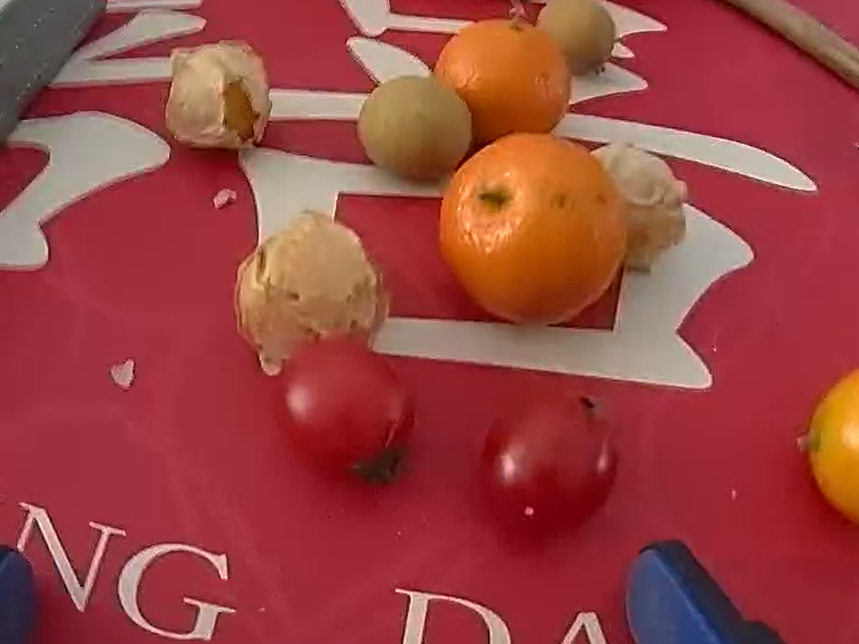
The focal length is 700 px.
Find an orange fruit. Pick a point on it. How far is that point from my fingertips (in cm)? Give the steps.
Where the fingertips would meet: at (326, 533), depth ≈ 13.1 cm
Orange fruit: at (532, 216), depth ≈ 12.0 cm
Ahead = object depth − fingertip depth = 12.0 − 13.1 = -1.1 cm
Right of the fingertips ≈ 3.7 cm
Down from the fingertips ≈ -5.9 cm
Straight-line distance = √(ahead² + right² + down²) = √((-1.1)² + 3.7² + (-5.9)²) = 7.1 cm
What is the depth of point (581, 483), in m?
0.104
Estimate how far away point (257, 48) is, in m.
0.207
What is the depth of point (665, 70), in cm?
20.4
